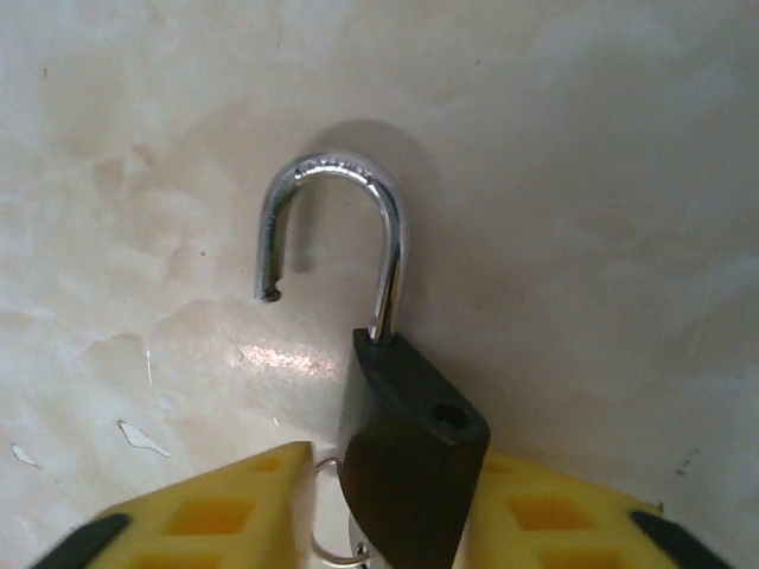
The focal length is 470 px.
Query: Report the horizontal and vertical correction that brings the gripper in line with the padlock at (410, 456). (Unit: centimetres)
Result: Move the gripper 0.4cm right and 2.0cm up.
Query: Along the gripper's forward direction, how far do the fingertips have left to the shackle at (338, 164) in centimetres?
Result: 1.1cm in the pointing direction.
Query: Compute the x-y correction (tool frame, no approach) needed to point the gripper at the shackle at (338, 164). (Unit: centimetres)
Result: Slide 0.7cm left and 5.7cm up.
